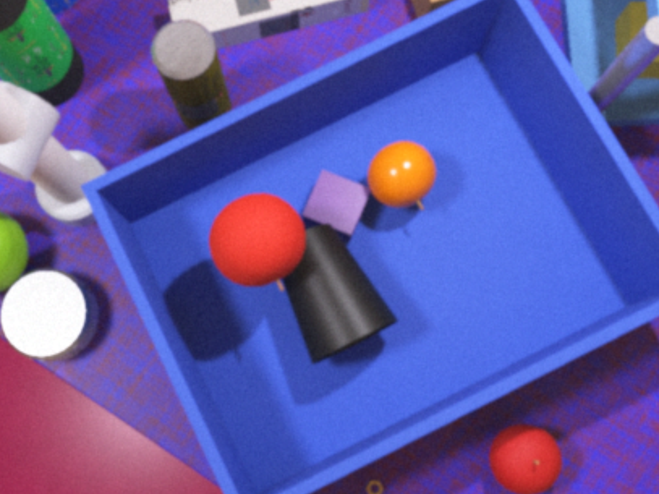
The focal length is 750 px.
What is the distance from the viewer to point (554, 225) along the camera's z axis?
728 millimetres

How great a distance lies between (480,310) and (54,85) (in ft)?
1.50

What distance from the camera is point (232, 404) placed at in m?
0.69

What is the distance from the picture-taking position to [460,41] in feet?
2.33

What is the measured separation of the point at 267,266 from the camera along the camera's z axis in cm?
58.7

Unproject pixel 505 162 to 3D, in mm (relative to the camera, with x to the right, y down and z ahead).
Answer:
(168, -80, 740)

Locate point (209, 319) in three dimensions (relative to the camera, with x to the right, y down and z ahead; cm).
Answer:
(-11.3, 6.9, 70.4)

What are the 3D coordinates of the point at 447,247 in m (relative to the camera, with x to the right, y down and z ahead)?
(0.111, 0.000, 0.722)

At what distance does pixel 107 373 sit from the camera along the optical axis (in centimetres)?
69.5

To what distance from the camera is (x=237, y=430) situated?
26.91 inches

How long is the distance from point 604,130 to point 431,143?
0.556ft

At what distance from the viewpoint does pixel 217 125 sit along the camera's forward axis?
620mm

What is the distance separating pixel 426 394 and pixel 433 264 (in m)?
0.12

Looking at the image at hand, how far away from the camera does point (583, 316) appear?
71.1cm

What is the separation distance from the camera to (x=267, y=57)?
76.2cm
